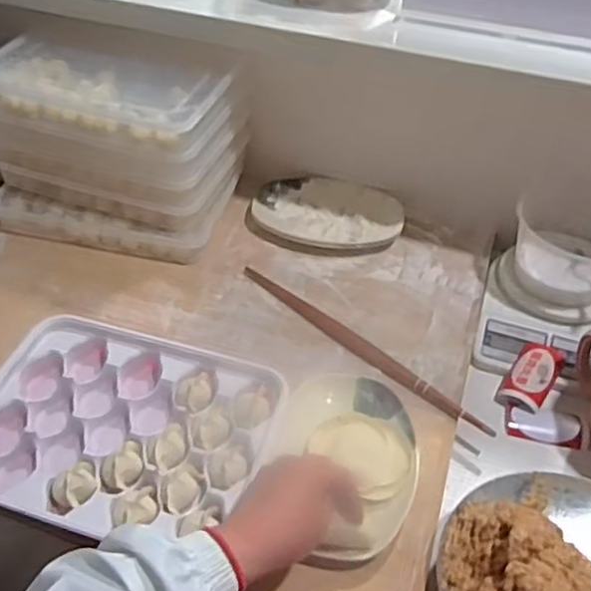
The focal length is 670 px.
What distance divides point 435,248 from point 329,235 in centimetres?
14.1

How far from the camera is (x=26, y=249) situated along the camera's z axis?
833mm

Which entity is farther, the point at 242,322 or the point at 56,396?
the point at 242,322

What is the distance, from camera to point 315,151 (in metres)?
0.95

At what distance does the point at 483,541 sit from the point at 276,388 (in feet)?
0.78

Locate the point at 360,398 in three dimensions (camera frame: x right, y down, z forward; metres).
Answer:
(0.066, 0.106, 0.682)

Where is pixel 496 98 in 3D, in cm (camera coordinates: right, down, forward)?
(25.3, -24.8, 86.7)

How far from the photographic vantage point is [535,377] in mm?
735

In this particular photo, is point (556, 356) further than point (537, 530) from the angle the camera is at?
Yes

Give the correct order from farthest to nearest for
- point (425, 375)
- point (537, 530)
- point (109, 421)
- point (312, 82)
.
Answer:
point (312, 82), point (425, 375), point (109, 421), point (537, 530)

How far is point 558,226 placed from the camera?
851 mm

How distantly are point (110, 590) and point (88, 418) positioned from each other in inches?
10.04

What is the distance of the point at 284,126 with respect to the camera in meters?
0.92

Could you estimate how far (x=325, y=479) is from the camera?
0.52 meters

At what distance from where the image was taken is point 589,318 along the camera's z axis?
0.79 m

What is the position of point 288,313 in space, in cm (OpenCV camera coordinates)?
(-0.9, 2.2, 78.5)

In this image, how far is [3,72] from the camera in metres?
0.79

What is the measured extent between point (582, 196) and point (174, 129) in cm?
49.1

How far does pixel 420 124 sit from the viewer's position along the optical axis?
915 mm

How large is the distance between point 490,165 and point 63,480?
66.2cm

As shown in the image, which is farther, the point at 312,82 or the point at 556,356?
the point at 312,82

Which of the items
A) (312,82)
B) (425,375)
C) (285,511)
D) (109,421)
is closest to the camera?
(285,511)

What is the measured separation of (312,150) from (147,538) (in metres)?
0.64
